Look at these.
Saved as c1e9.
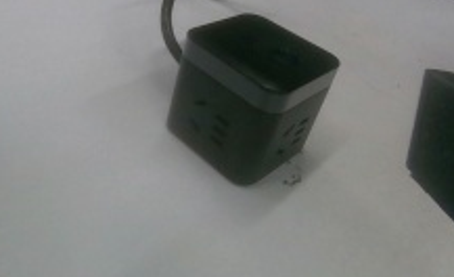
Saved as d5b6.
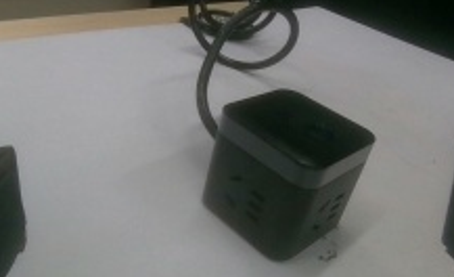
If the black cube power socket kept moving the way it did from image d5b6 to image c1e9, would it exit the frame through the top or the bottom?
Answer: the top
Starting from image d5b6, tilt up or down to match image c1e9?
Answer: down
